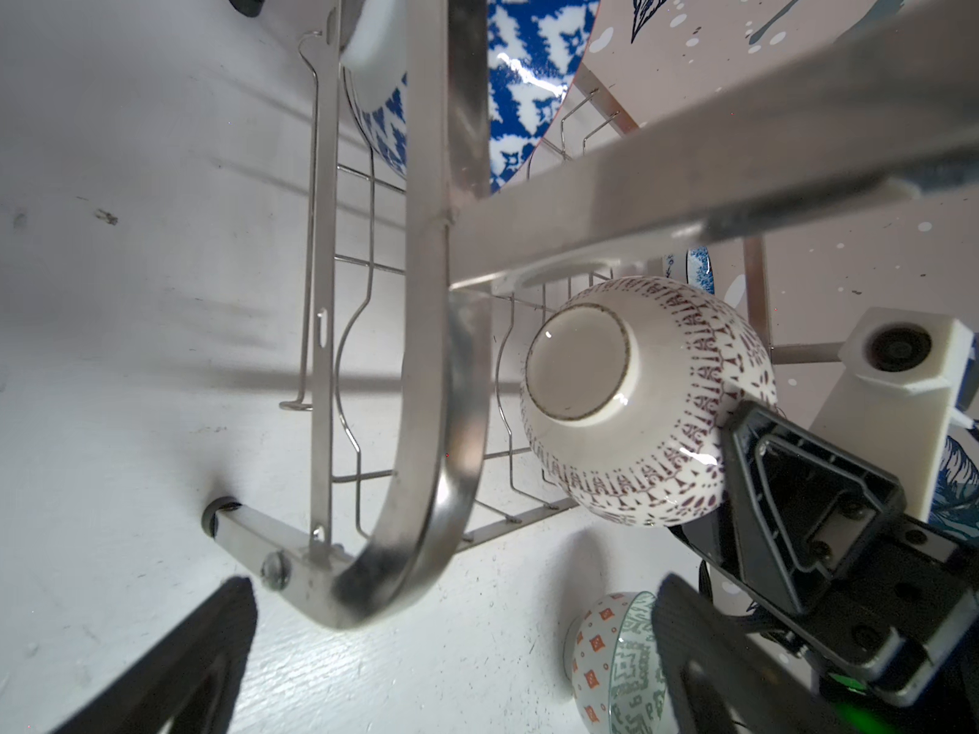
Suppose a half-photo thumbnail must include the maroon-patterned white bowl @ (642,400). Which half, right or left, should it show?
right
Cutting the print down the middle and keeping only the left piece, would you still have most of the maroon-patterned white bowl @ (642,400)?
no
